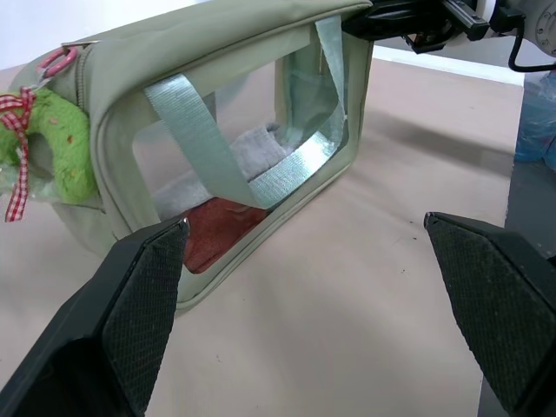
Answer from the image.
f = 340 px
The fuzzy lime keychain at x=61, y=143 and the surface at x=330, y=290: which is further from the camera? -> The surface at x=330, y=290
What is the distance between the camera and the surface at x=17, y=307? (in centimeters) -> Approximately 23.1 cm
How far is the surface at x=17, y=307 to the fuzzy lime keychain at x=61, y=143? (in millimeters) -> Approximately 146 mm
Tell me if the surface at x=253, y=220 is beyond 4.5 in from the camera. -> Yes
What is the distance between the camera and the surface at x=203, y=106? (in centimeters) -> Approximately 17.8 cm
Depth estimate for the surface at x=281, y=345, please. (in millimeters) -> Approximately 209 mm
